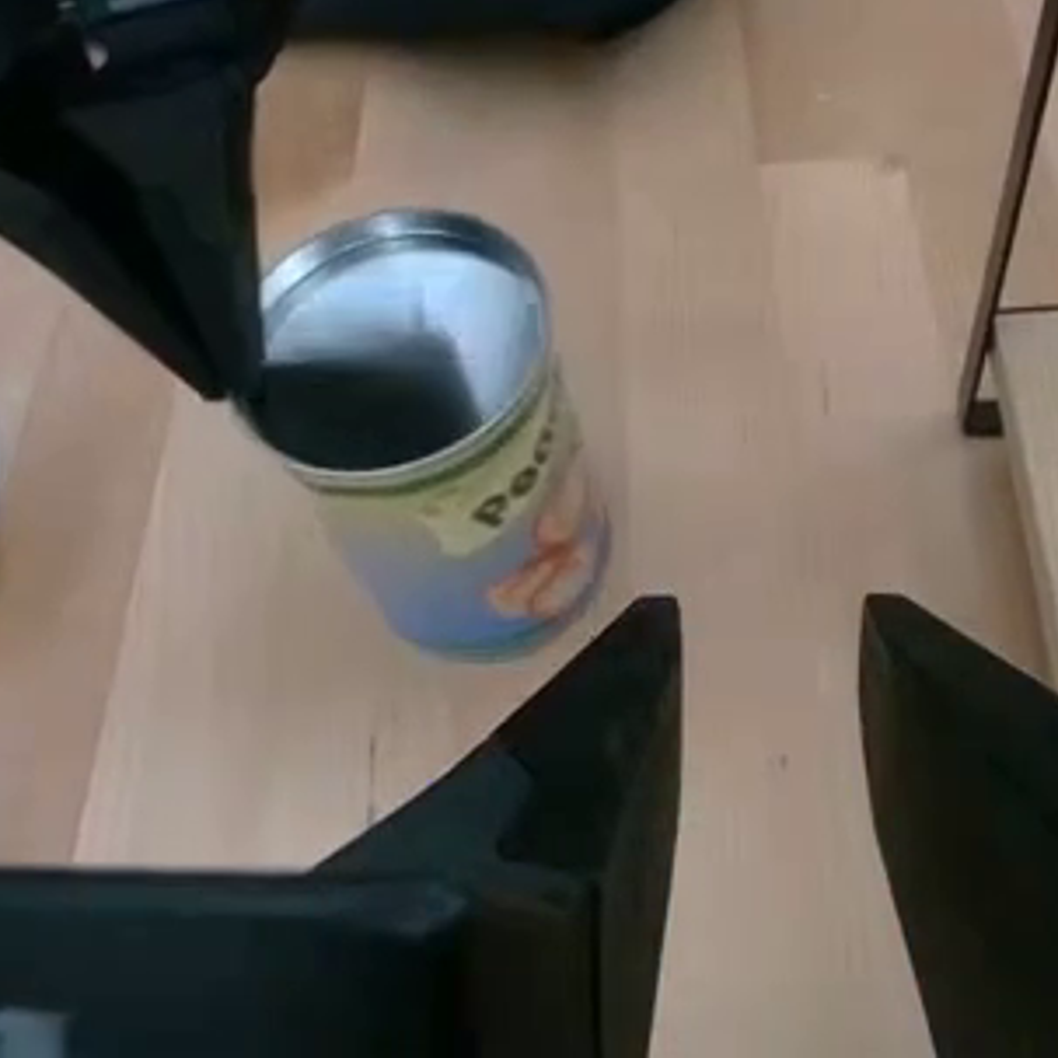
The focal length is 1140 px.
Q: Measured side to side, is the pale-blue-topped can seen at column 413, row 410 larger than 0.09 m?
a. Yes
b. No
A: b
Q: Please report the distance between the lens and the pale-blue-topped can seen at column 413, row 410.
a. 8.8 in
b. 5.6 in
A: a
